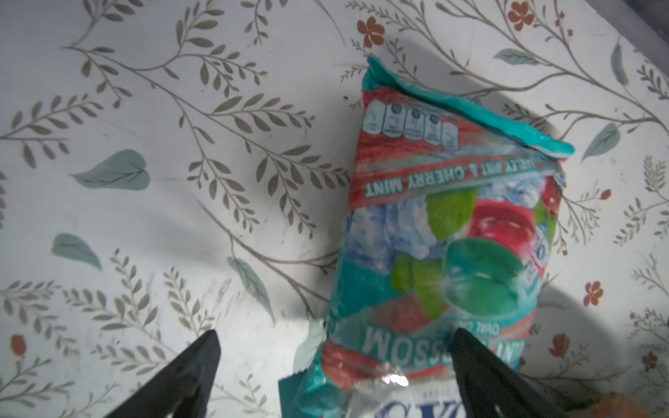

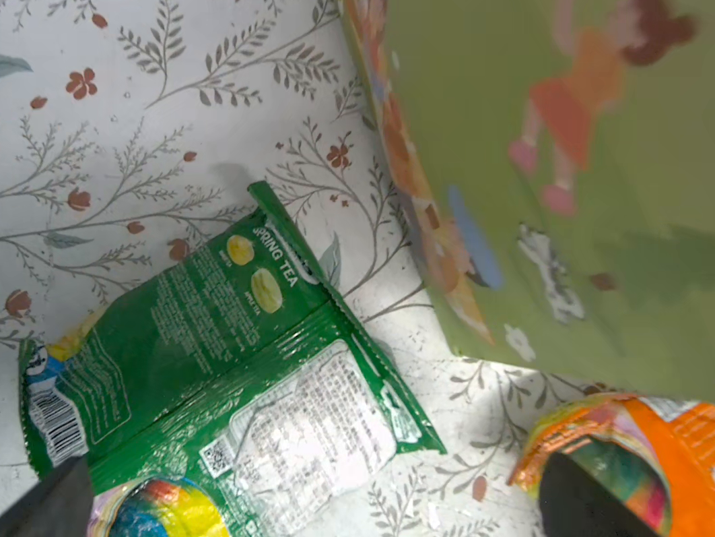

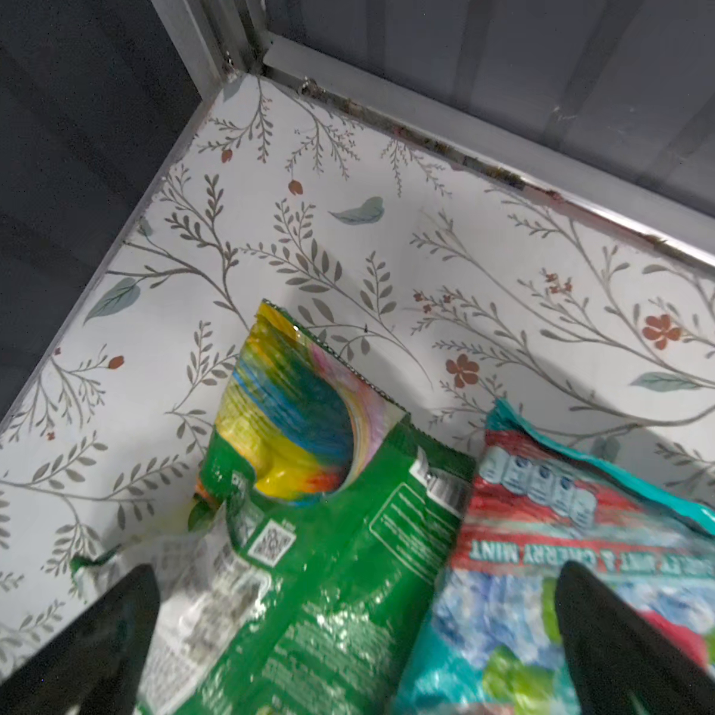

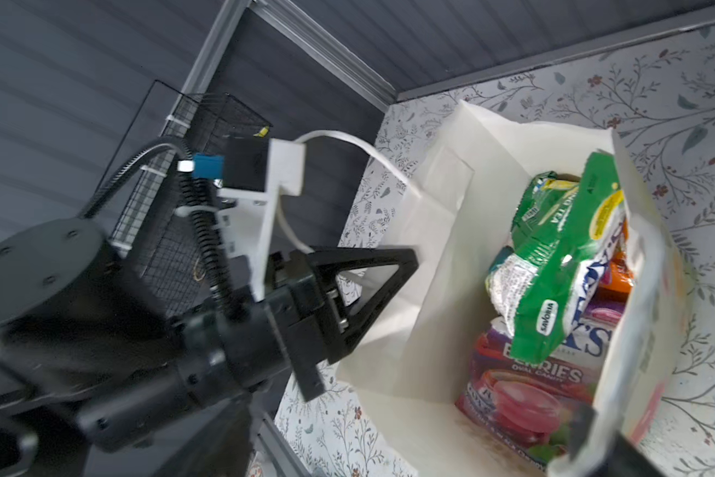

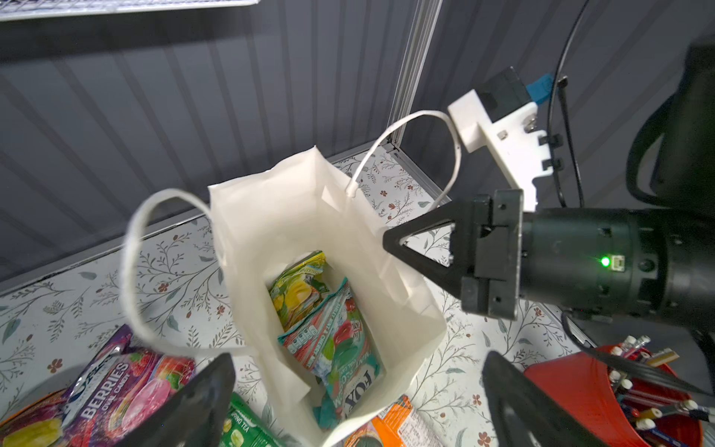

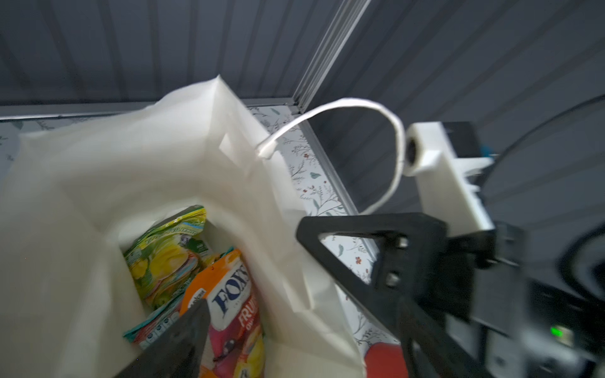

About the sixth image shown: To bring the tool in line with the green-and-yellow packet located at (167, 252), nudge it left.
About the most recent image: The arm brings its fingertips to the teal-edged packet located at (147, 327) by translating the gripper 15 centimetres left, 11 centimetres down and 7 centimetres forward.
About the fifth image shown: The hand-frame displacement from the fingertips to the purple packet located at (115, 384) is 28 centimetres left, 20 centimetres down and 13 centimetres forward.
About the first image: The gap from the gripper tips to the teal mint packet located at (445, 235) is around 6 centimetres.
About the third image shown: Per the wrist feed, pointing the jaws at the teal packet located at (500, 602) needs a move down.
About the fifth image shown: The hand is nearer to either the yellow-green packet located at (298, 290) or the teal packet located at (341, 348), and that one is the teal packet.
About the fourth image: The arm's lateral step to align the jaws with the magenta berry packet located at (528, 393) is 9 centimetres right.
